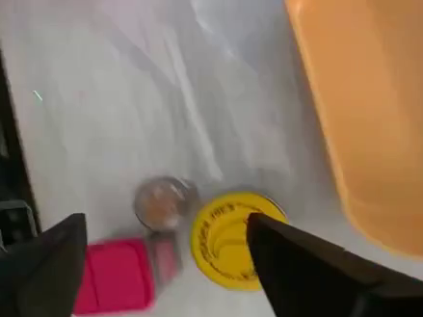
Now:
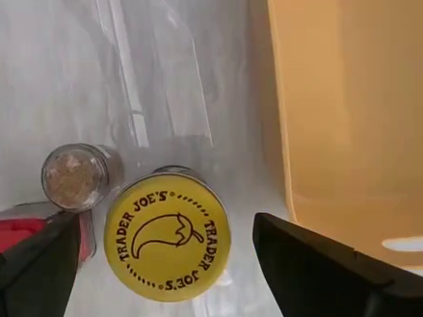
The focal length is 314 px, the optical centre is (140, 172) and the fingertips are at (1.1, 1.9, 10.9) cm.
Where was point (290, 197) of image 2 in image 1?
[343, 200]
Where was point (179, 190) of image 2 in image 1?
[245, 201]
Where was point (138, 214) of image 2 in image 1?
[214, 222]
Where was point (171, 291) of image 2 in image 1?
[247, 282]
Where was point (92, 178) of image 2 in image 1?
[175, 203]
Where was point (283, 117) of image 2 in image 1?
[325, 127]
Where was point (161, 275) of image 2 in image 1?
[237, 269]
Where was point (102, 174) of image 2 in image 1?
[182, 199]
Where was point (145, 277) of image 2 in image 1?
[225, 271]
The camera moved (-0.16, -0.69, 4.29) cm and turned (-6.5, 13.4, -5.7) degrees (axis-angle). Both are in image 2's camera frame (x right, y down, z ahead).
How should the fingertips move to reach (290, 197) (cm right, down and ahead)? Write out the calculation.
Same point in image 1: (343, 200)
Lens distortion: small
With the camera's turn undone = (343, 200) rotated by (6.5, -13.4, 5.7) degrees = (249, 177)
Disparity in x = 249 - 290 = -41 px
Pixels from centre = 249 - 140 = 109 px
Depth = (focal length · move right - pixels from centre · move ahead) / disparity = (314 · (-0.16) - 109 · 4.29) / (-41) = (-50.24 - 467.61) / (-41) = -517.85 / (-41) = 12.6 cm
Right of the camera = (x - centre x) · depth / focal length = (290 - 140) · 12.6 / 314 = 6.0 cm
Down from the camera = (y - centre y) · depth / focal length = (197 - 172) · 12.6 / 314 = 1.0 cm
From the fingertips = (right, down, depth) - fingertips = (6.0, 1.0, 12.6) - (1.1, 1.9, 10.9) = (4.9, -0.9, 1.7) cm
Is that point where the fingertips would close? no
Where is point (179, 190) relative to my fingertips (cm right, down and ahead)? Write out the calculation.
Same point in image 1: (245, 201)
Lens distortion: small
With the camera's turn undone = (245, 201) rotated by (6.5, -13.4, 5.7) degrees = (166, 171)
Disparity in y = 171 - 190 = -19 px
Pixels from centre = 171 - 172 = -1 px
Depth = (focal length · move down - pixels from centre · move ahead) / disparity = (314 · (-0.69) - (-1) · 4.29) / (-19) = (-216.66 - (-4.29)) / (-19) = -212.37 / (-19) = 11.2 cm
Right of the camera = (x - centre x) · depth / focal length = (179 - 140) · 11.2 / 314 = 1.4 cm
Down from the camera = (y - centre y) · depth / focal length = (190 - 172) · 11.2 / 314 = 0.6 cm
From the fingertips = (right, down, depth) - fingertips = (1.4, 0.6, 11.2) - (1.1, 1.9, 10.9) = (0.3, -1.3, 0.3) cm
Is that point where the fingertips would close? maybe
